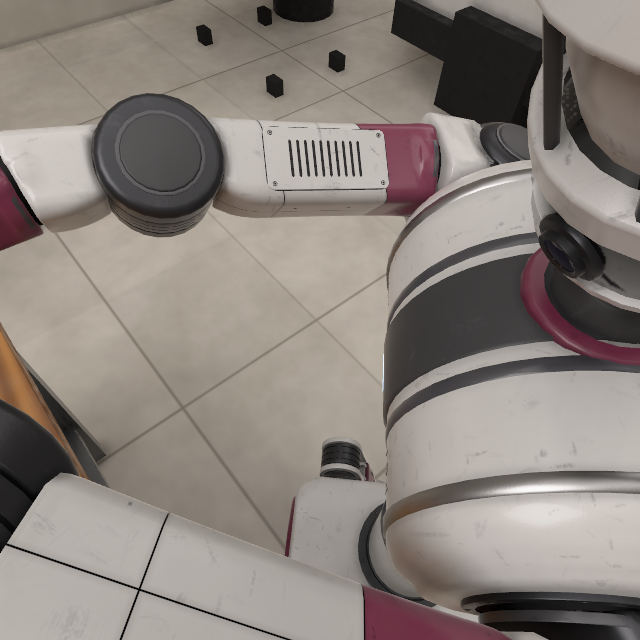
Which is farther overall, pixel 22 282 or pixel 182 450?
pixel 22 282

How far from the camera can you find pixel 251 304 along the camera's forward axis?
1.97 m

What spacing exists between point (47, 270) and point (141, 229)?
6.217 ft

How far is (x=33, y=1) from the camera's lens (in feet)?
9.92

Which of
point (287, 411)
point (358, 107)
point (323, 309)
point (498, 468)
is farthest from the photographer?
point (358, 107)

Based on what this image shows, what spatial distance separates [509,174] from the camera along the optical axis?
372mm

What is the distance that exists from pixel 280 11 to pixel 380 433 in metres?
3.14

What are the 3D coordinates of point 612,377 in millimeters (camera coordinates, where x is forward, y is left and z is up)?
(265, -159, -31)

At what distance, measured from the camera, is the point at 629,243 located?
6.64 inches

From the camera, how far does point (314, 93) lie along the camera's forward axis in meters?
2.90

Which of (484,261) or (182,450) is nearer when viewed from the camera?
(484,261)

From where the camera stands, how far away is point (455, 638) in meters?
0.21

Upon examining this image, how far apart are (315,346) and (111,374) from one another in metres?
0.75

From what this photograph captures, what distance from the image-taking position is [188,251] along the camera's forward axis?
2130mm

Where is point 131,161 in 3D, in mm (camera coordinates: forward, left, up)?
(361, 139, 117)

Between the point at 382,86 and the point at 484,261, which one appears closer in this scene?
the point at 484,261

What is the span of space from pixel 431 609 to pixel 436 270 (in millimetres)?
223

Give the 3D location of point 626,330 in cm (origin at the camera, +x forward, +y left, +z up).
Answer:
(27.2, -17.1, -0.6)

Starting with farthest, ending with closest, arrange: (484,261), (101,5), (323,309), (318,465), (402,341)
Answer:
(101,5)
(323,309)
(318,465)
(402,341)
(484,261)

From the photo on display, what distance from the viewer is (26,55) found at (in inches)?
119.71

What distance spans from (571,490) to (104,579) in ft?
0.68

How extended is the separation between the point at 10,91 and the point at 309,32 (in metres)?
1.90

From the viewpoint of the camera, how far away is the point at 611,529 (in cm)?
22.6
